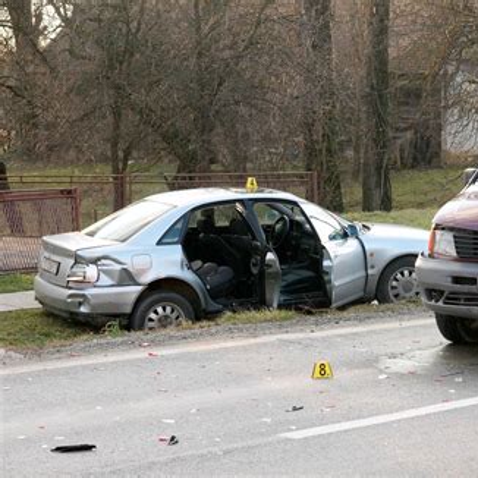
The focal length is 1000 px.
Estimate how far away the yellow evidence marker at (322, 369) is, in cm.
730.1
